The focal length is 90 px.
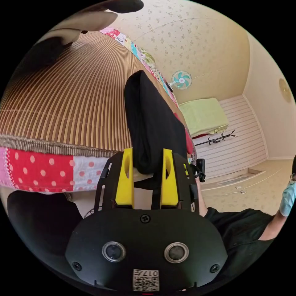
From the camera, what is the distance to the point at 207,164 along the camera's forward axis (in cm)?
208.0

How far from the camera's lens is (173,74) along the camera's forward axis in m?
1.127

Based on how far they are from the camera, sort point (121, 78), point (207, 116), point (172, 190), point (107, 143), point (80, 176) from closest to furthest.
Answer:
point (172, 190)
point (80, 176)
point (107, 143)
point (121, 78)
point (207, 116)

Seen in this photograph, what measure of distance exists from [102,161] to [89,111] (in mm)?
87

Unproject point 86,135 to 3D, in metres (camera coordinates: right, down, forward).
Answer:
(-0.093, -0.022, 0.108)

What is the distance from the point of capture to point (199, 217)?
0.044 m

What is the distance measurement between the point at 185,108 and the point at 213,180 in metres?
2.082

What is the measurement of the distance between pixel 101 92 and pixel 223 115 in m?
2.573

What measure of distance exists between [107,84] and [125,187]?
0.234 m

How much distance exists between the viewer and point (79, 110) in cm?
10.2

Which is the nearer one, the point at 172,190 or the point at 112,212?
the point at 112,212

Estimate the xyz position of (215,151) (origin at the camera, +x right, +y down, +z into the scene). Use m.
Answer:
(1.780, 0.008, 1.983)

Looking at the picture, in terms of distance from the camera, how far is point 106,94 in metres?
0.157

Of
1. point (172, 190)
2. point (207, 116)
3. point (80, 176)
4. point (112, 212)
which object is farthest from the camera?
point (207, 116)

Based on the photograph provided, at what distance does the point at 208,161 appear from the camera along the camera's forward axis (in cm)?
208.0

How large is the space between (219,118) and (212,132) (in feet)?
1.428

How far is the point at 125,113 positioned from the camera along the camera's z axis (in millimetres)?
192

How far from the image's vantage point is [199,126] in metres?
1.909

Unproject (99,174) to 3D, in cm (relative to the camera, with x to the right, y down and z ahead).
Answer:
(-7.9, 3.7, 12.0)

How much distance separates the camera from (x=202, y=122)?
73.59 inches

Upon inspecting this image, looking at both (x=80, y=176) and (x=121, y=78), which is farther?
(x=121, y=78)

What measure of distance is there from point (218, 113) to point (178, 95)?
43.54 inches
